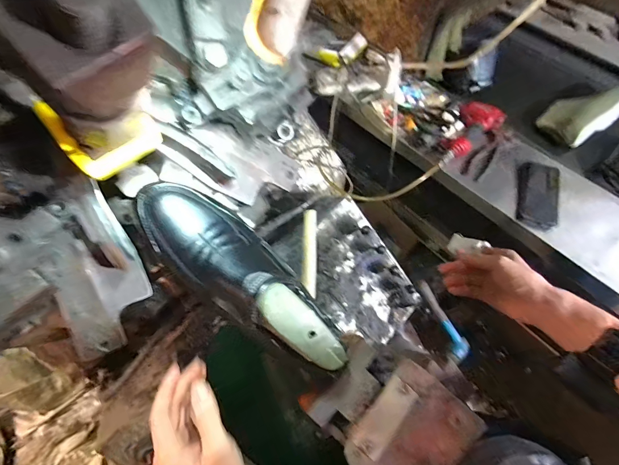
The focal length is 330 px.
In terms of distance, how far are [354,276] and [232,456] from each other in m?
0.533

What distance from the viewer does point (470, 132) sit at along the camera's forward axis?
892 mm

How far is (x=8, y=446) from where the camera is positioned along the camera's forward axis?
1.425m

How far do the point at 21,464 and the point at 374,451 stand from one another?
1856mm

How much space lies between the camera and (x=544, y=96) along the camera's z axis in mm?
1069

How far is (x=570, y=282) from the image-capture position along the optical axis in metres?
0.758

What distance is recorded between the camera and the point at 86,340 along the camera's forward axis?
1.134ft

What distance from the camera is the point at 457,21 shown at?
902 millimetres

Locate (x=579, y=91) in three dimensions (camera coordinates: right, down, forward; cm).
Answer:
(82.0, -42.6, 101.7)

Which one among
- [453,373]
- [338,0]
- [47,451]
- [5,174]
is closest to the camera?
[5,174]

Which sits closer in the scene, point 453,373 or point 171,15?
point 171,15

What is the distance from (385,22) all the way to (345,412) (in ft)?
3.317

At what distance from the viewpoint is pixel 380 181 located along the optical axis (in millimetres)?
1596

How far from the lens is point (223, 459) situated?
29.9 cm

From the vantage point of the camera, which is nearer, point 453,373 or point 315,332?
point 315,332

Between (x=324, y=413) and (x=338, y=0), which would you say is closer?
(x=324, y=413)

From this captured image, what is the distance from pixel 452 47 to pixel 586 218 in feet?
1.882

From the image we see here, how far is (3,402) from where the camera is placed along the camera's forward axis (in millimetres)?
1283

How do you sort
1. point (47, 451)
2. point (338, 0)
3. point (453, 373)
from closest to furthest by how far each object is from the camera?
point (453, 373), point (338, 0), point (47, 451)

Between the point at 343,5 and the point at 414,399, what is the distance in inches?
42.47

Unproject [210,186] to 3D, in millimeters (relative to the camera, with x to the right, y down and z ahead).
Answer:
(-128, -59, 429)

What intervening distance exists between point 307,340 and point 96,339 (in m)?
0.228

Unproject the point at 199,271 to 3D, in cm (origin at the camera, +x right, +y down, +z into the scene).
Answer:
(-11.5, 4.1, 34.3)
